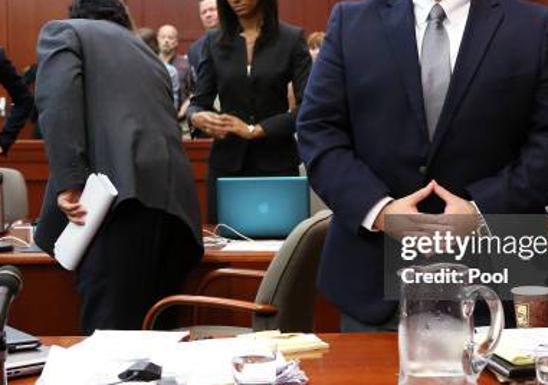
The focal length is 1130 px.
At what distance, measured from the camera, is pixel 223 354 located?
76.4 inches

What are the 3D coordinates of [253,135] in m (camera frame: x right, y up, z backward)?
(-0.07, 0.21, -4.16)

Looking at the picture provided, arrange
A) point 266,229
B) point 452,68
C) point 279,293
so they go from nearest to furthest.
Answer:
1. point 452,68
2. point 279,293
3. point 266,229

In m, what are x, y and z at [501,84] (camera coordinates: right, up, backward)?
(0.46, 0.22, -2.27)

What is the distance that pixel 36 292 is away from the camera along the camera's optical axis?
367 centimetres

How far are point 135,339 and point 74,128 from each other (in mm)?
1209

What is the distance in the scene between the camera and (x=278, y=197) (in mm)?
3720

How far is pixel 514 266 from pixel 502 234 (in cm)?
7

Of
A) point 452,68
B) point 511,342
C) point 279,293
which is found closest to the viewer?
point 511,342

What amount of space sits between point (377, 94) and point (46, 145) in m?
1.27

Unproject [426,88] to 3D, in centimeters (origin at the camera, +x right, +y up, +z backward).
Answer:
(31, 21, -229)

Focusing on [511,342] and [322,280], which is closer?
[511,342]

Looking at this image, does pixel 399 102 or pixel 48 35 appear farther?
pixel 48 35

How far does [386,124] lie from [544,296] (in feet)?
1.53

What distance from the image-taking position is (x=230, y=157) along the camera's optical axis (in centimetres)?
424

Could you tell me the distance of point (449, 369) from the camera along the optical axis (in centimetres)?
157

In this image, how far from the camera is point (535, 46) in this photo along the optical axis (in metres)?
2.29

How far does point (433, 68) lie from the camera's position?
2293mm

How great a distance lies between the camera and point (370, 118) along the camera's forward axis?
2302 millimetres

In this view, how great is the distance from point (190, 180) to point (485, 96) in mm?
1269

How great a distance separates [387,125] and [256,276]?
3.84ft

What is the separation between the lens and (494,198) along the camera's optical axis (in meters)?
2.23

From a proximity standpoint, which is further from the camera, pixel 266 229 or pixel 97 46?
pixel 266 229
